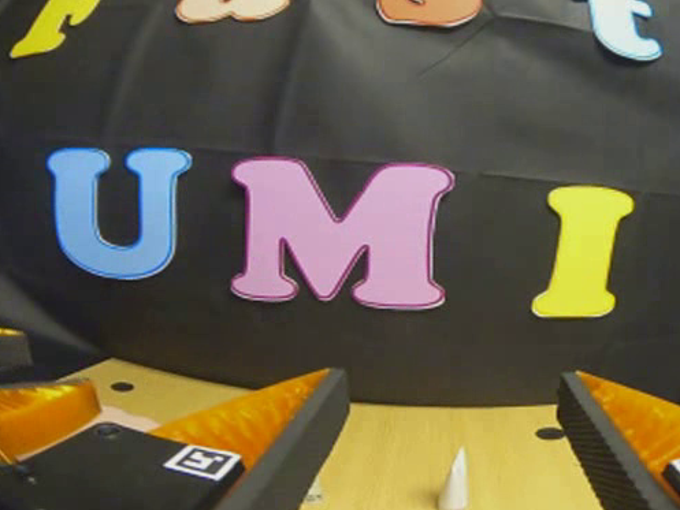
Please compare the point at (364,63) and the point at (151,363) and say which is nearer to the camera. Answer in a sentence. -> Between the point at (364,63) and the point at (151,363), the one closer to the camera is the point at (364,63).
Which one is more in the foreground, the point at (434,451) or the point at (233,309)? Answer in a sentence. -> From the camera's viewpoint, the closer of the point at (434,451) and the point at (233,309) is the point at (434,451).
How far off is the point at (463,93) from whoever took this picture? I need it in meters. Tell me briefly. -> The point at (463,93) sits 0.594 metres from the camera.
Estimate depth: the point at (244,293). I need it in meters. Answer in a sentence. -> Looking through the camera, the point at (244,293) is about 0.732 metres away.
